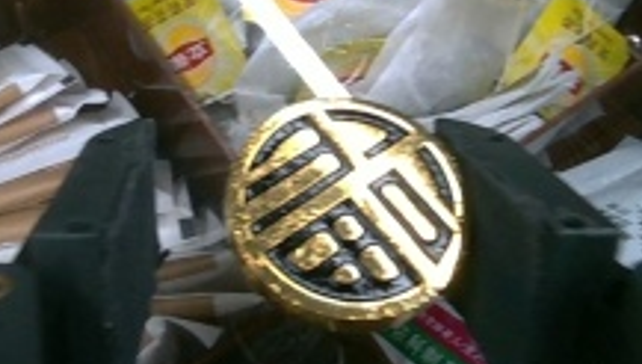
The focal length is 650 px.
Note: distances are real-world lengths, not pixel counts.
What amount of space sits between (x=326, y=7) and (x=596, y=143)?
9.1 centimetres

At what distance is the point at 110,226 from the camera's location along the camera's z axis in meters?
0.07

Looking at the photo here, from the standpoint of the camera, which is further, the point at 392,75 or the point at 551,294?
the point at 392,75

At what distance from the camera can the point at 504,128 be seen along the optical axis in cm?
13.5

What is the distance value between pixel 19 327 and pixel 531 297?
0.173 feet

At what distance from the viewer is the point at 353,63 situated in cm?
14.1

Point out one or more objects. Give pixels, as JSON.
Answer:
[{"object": "round gold knob", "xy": [344, 214]}]

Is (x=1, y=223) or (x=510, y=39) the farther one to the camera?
(x=510, y=39)

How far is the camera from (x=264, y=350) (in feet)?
0.36

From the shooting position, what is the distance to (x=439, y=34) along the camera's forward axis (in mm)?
147

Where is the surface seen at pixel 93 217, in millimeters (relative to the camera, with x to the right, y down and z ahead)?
(-26, 4, 73)

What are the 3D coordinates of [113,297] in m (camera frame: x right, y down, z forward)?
(-0.024, 0.013, 0.072)

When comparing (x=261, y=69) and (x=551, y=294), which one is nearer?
(x=551, y=294)

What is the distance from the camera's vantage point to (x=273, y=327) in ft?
0.37

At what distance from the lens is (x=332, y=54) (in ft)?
0.46

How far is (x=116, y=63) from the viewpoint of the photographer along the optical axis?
0.15m

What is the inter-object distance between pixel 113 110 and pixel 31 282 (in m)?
0.09

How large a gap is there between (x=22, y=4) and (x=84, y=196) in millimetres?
121
